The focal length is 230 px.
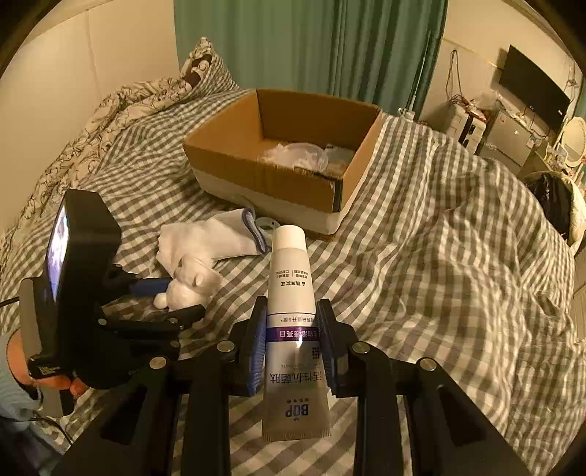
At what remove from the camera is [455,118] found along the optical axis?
109.2 centimetres

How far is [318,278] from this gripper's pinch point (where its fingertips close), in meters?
0.120

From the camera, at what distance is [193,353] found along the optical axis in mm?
185

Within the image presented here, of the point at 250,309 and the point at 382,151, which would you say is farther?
the point at 382,151

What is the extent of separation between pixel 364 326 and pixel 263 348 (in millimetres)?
142

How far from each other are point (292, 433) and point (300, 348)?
0.129ft

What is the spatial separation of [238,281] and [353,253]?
140 mm

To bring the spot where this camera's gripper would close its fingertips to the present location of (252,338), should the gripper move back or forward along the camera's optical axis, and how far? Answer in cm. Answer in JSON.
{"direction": "back", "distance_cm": 4.7}

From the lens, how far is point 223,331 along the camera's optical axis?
213mm

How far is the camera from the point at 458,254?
22.2cm

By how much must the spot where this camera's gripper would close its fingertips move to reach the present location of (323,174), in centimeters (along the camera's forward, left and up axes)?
(6.9, -2.7, 10.1)

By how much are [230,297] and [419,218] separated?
275mm

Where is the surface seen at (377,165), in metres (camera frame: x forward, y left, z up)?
(0.352, -0.145, 0.137)

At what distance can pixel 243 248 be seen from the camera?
25.7cm

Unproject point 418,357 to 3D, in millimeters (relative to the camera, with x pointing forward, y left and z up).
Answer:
(133, -93, -82)

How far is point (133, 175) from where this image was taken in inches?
12.42

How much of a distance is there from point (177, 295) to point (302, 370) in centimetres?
15.9

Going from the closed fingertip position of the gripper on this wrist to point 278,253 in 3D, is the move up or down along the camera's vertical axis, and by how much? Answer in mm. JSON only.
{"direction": "up", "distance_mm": 32}

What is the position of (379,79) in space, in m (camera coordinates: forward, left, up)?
(1.549, -0.797, 1.524)

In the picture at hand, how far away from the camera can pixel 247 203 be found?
11.13 inches

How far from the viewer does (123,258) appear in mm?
234

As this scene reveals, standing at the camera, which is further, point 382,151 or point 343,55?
point 343,55

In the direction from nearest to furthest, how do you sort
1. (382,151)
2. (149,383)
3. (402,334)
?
(149,383) < (402,334) < (382,151)

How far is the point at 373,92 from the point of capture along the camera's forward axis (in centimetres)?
167.5

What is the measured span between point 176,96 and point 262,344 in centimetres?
58.9

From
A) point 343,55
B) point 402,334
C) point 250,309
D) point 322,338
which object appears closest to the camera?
point 322,338

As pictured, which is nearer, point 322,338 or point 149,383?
point 149,383
